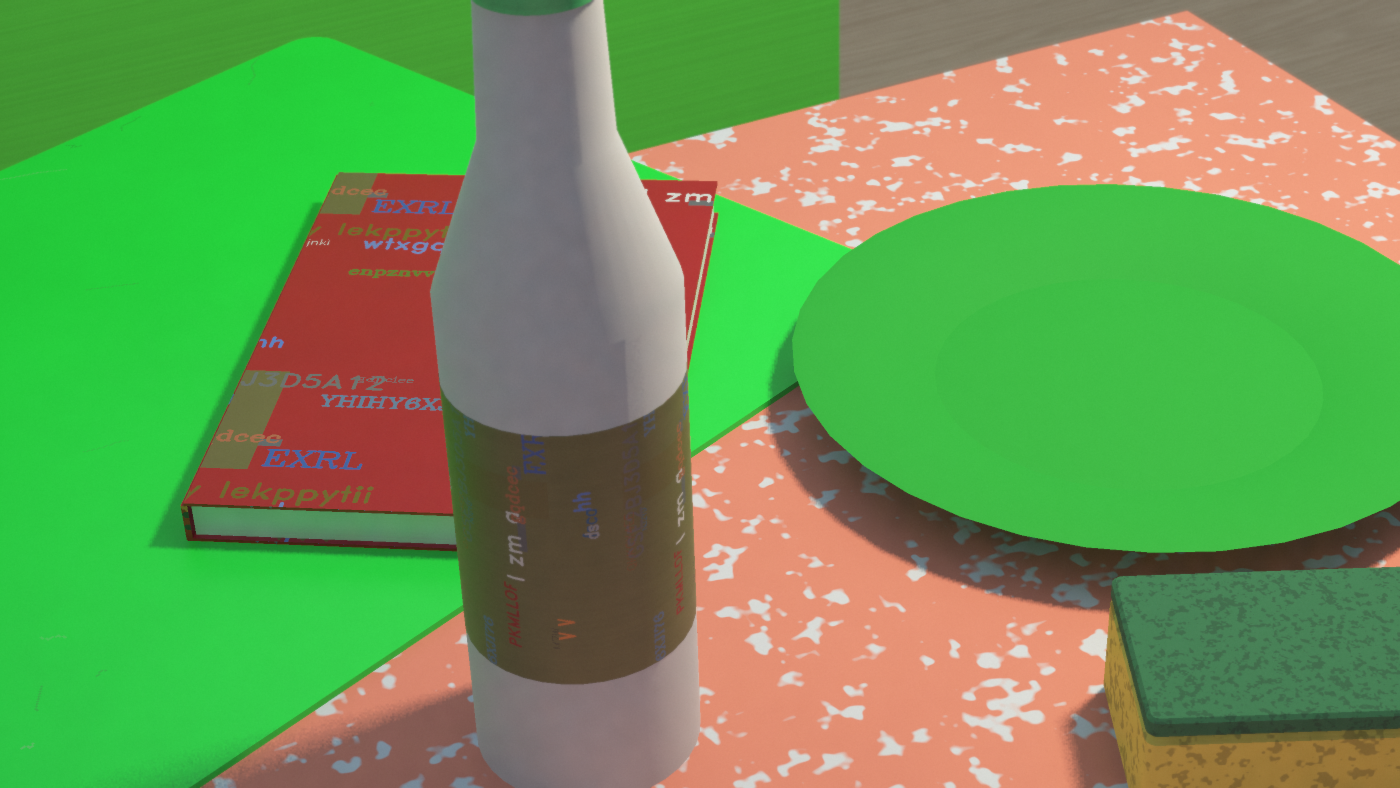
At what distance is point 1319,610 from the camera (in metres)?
0.62

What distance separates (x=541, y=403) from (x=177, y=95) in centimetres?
46.2

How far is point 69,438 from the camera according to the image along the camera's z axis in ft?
2.51

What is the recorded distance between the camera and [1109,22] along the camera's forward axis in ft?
8.37

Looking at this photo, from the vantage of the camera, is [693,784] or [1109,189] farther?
[1109,189]

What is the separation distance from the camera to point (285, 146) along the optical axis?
0.93 m

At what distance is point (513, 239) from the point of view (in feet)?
1.77

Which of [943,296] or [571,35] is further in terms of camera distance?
[943,296]

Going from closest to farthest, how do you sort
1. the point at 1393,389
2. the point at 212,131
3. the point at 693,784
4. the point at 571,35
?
the point at 571,35 → the point at 693,784 → the point at 1393,389 → the point at 212,131

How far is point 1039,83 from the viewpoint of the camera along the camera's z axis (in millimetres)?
956

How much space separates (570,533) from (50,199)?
39.8 centimetres

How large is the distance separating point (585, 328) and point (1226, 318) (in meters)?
0.32

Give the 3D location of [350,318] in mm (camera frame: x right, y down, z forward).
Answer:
(-115, -25, 793)

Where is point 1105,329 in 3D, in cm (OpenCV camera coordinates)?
(13.3, -2.1, 79.2)

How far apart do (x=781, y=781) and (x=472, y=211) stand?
17.9 centimetres

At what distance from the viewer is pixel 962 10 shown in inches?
101.80

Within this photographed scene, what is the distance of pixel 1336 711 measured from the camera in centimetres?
58.7
